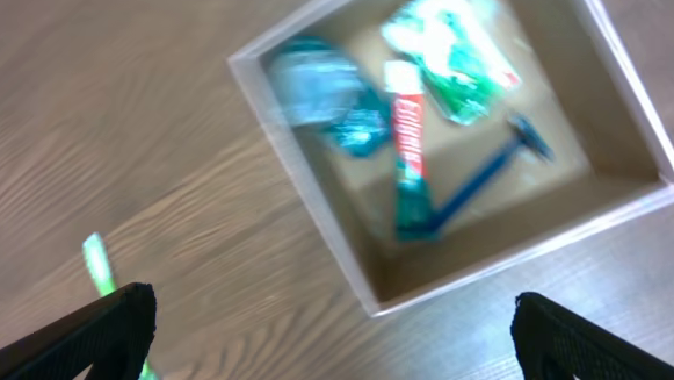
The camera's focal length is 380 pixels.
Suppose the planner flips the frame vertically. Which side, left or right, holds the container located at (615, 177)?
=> right
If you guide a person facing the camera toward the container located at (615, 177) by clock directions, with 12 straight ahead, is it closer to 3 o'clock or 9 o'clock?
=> 9 o'clock
